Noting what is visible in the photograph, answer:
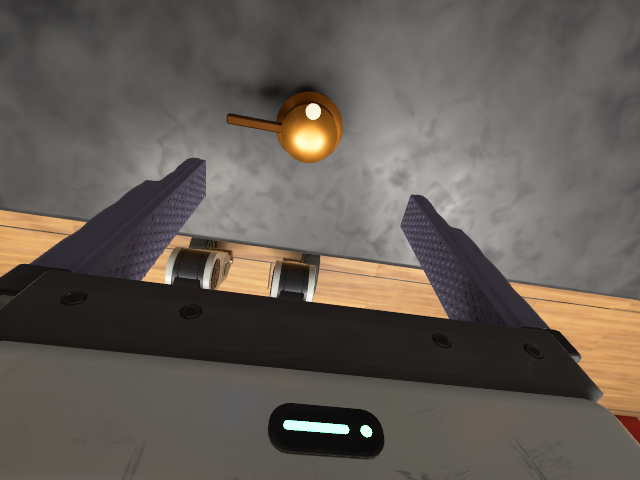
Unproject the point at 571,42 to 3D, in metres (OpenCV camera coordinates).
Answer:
(0.222, -0.174, 0.283)

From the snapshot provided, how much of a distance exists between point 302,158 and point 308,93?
59mm

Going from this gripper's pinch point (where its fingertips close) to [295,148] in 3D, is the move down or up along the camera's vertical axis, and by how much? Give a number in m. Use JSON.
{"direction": "up", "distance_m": 0.048}

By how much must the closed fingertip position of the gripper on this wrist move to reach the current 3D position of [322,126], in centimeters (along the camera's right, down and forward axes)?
(0.9, -6.3, 5.4)

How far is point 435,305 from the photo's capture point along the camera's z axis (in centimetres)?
144.9

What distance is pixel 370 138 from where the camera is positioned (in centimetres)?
32.0

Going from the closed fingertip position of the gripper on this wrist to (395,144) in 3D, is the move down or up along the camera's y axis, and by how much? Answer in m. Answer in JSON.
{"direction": "up", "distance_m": 0.067}

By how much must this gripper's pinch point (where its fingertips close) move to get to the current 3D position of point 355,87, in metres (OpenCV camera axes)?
(0.040, -0.112, 0.091)

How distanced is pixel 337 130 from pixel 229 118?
0.314 ft

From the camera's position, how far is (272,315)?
74mm

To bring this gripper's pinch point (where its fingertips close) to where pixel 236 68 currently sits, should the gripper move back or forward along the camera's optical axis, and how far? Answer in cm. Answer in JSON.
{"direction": "forward", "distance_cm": 8.1}

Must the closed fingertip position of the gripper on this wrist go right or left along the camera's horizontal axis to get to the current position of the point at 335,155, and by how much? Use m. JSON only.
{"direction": "right", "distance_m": 0.023}

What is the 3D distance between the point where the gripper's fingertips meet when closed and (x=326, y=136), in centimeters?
8.2

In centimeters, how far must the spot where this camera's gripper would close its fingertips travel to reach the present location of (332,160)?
13.6

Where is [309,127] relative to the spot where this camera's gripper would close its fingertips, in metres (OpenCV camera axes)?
(-0.001, -0.062, 0.053)

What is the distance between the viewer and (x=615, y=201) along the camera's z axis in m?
0.36

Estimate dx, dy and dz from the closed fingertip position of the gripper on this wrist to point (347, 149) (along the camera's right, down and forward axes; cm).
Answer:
(3.5, -6.3, 11.8)

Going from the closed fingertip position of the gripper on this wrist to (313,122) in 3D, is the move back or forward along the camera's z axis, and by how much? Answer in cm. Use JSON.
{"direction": "forward", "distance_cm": 5.2}

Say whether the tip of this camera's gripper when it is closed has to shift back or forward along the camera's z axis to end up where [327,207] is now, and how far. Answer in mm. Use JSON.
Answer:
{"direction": "forward", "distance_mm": 149}

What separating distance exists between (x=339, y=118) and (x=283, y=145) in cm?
6.0
